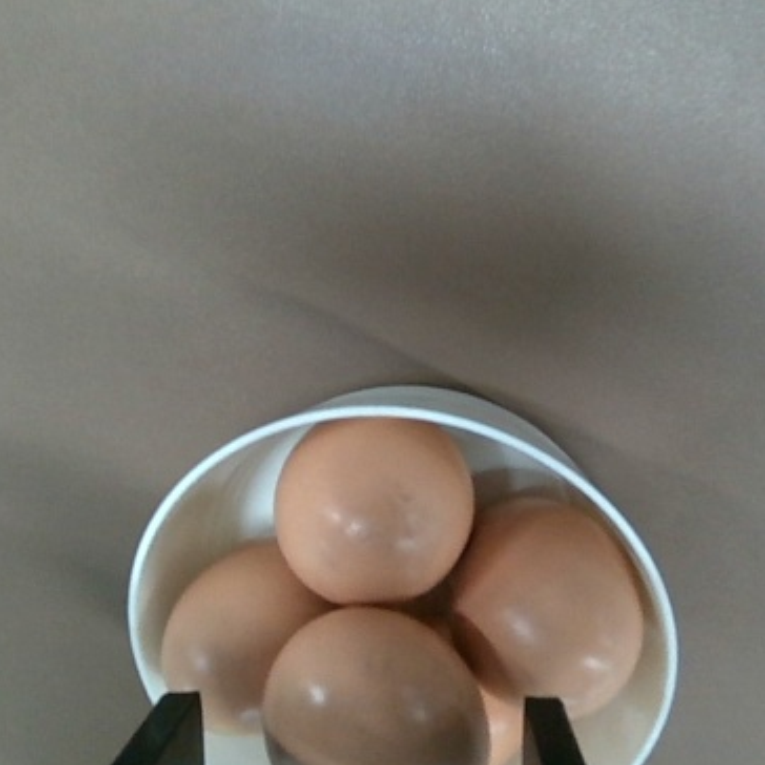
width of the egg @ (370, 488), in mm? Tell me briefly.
Close to 39 mm.
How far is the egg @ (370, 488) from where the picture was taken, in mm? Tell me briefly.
Maybe 153 mm.
